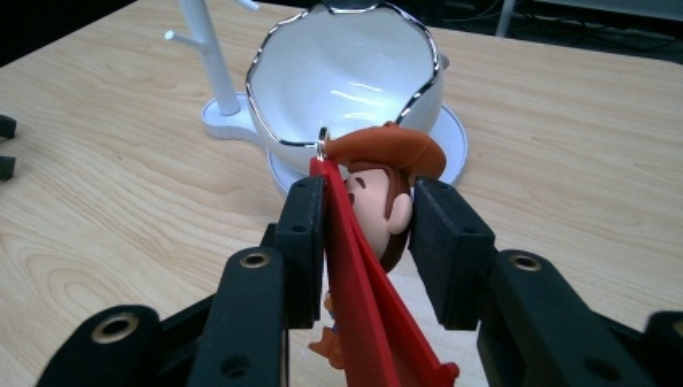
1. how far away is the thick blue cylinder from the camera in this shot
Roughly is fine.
I can't spot any thick blue cylinder.
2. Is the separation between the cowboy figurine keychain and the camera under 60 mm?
no
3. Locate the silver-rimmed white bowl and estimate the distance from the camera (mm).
(347, 76), 307 mm
